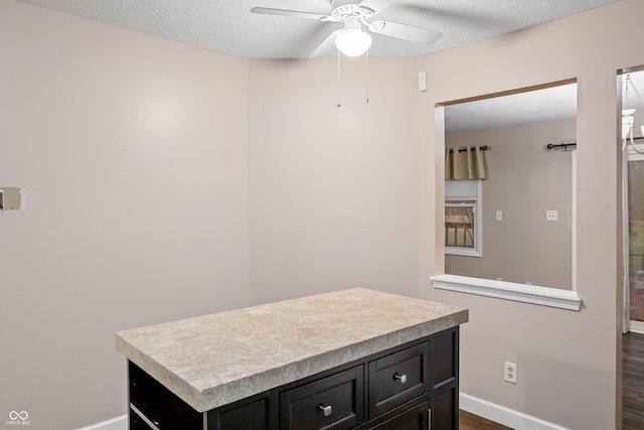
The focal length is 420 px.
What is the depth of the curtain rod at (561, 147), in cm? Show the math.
Opposite edges: (546, 147), (576, 146)
Physical span: about 32.4 cm
Apparent span = sqrt((576 - 546)^2 + (147 - 146)^2) = 30 px
Distance = focal length * physical span / apparent span = 420 * 32.4 / 30 = 453.6 cm
